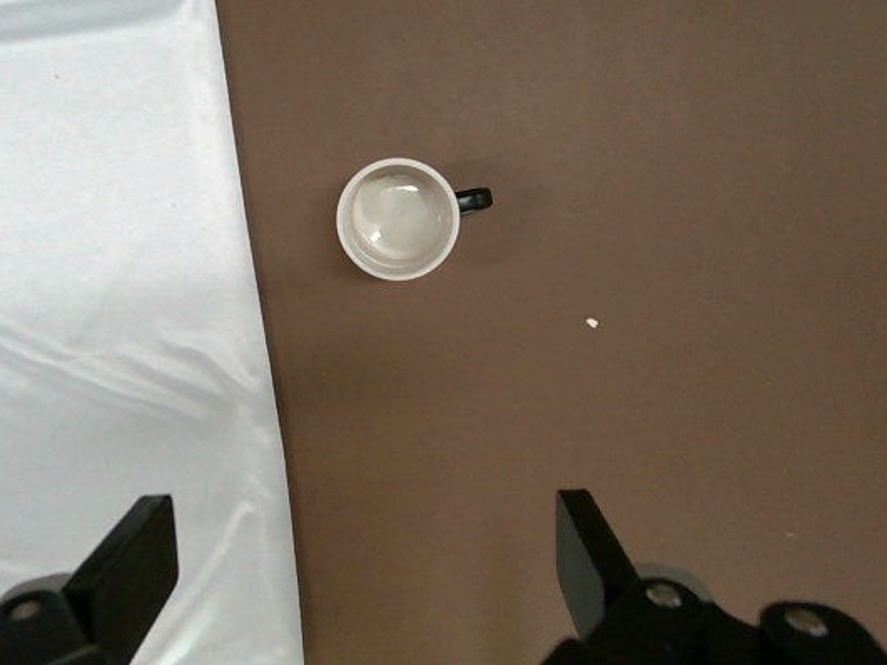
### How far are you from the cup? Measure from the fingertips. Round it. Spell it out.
Forty-three centimetres.

